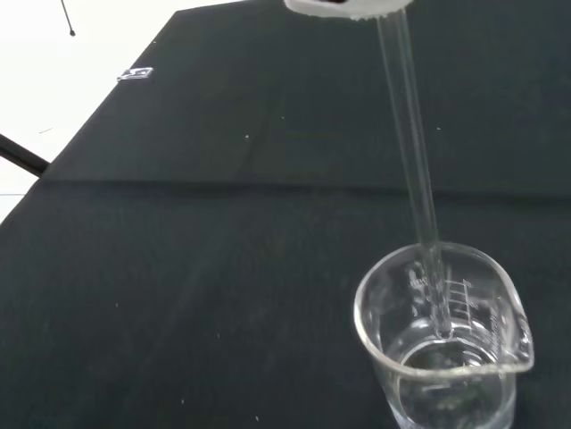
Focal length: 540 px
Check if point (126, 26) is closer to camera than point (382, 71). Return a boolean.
False
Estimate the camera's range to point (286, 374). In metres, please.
0.339 metres.
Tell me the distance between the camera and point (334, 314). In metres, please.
0.359 metres.
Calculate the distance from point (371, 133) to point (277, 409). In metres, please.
0.250 metres.
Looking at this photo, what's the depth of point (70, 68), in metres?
2.481 metres.
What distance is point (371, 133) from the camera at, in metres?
0.472 metres.
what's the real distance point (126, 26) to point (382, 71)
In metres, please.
2.378 metres.
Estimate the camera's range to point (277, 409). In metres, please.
0.325 metres.
